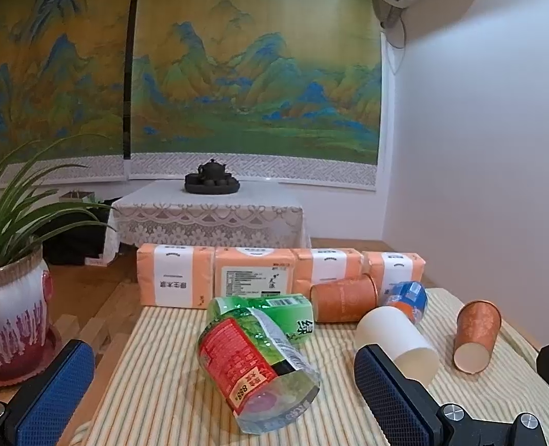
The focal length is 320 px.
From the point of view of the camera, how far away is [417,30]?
140.3 cm

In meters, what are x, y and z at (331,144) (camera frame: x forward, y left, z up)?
(1.806, -0.340, 0.459)

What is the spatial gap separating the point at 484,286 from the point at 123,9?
7.569 ft

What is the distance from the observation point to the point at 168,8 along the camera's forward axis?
146.2 cm

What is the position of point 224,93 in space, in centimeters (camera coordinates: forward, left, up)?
(165.4, 25.5, 73.0)

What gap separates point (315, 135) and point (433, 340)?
1.53 meters

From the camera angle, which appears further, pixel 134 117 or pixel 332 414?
pixel 134 117

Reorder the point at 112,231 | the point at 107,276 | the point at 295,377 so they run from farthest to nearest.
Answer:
the point at 107,276 → the point at 112,231 → the point at 295,377

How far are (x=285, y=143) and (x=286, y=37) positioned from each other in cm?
64.4

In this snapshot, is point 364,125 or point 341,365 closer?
point 341,365

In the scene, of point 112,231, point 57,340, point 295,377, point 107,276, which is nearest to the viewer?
point 295,377

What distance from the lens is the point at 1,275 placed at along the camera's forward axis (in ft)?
0.69

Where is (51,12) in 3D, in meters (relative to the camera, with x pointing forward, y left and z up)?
(1.308, 1.332, 1.420)

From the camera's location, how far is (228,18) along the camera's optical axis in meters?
1.54

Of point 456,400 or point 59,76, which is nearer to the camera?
point 456,400

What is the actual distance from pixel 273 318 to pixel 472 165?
4.031ft

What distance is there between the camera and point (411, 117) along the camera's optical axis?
5.320 feet

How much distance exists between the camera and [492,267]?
1.02 meters

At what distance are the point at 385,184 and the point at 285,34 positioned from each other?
1083 mm

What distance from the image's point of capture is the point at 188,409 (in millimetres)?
254

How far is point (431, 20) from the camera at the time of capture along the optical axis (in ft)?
4.13

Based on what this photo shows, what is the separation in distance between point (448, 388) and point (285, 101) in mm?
1667

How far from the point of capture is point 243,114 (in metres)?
1.70
